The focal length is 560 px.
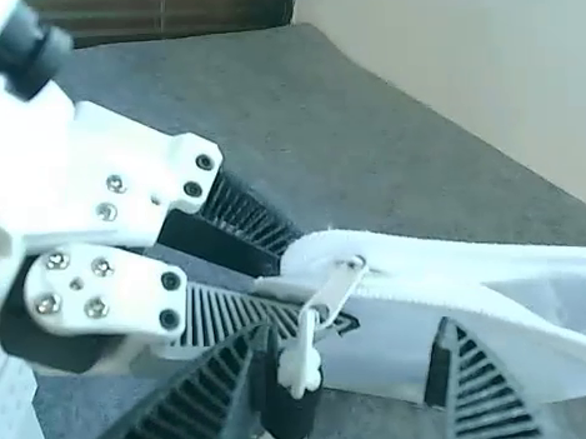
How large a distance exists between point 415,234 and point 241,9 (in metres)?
0.486

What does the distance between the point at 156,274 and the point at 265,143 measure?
398 mm

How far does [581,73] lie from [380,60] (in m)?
0.262

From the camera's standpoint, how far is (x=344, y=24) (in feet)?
2.420

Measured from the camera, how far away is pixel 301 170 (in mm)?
509

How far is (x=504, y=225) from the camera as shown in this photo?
1.570 feet

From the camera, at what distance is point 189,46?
2.267ft

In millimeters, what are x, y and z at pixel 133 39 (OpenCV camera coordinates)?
(-207, -233, 749)

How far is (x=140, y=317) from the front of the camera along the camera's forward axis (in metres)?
0.141

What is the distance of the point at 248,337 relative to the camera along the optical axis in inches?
4.68

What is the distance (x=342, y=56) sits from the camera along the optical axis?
2.403ft

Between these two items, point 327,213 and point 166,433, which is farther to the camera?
point 327,213

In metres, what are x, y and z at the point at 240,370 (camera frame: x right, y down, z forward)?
(-0.010, 0.030, 0.110)

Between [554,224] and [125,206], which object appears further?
[554,224]

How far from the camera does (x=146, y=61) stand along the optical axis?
644 millimetres

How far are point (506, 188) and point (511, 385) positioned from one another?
0.463 m

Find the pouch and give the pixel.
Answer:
(532, 289)

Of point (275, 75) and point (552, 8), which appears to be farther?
point (275, 75)
